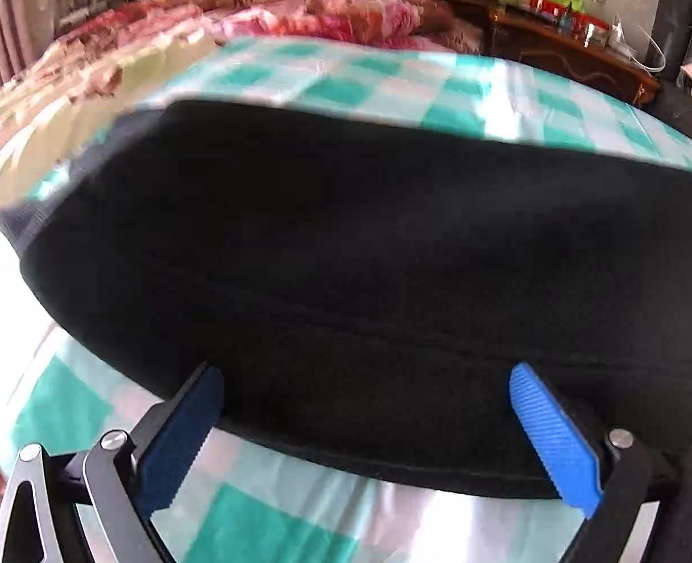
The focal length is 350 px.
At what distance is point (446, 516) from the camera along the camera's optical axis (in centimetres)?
10.5

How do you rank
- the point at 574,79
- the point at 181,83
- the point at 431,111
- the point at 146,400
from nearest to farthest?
the point at 146,400
the point at 431,111
the point at 181,83
the point at 574,79

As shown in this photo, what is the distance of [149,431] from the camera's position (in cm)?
7.4

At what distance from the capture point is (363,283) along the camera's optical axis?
5.95 inches

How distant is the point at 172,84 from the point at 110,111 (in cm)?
10.7

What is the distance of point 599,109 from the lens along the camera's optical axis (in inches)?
12.44

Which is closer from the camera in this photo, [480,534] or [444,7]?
[480,534]

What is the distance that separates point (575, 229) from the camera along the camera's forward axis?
162mm

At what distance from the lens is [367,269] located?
155mm

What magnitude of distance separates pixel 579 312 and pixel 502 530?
102 millimetres

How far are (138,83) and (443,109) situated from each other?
0.414m

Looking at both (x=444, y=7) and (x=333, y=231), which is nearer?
(x=333, y=231)

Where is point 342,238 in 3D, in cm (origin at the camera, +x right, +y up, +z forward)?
(-0.2, 2.0, 16.4)

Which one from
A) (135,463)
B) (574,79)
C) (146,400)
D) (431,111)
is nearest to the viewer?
(135,463)

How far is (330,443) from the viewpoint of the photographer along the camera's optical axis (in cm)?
11.9

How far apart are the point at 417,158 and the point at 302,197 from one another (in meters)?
0.073

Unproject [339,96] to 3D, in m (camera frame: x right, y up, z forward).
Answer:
(-0.008, 0.169, 0.292)

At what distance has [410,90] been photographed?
31.5 centimetres

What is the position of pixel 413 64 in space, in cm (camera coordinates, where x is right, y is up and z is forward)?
(8.2, 27.5, 37.9)

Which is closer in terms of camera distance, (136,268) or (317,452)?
(317,452)

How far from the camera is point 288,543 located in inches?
3.96

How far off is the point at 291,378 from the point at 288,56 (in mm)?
397

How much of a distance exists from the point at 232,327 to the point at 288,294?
28mm
